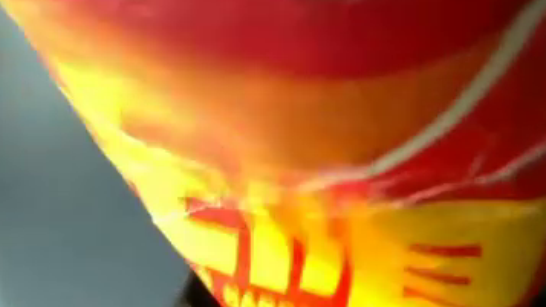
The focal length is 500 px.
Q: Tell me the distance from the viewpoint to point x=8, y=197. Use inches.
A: 8.7 in
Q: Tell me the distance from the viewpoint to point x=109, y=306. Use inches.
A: 7.2 in
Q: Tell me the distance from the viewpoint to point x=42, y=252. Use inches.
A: 7.9 in
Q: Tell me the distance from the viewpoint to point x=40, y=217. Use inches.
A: 8.3 in
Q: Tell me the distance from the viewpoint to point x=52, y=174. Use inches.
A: 8.7 in
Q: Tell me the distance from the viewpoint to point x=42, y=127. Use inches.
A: 9.4 in
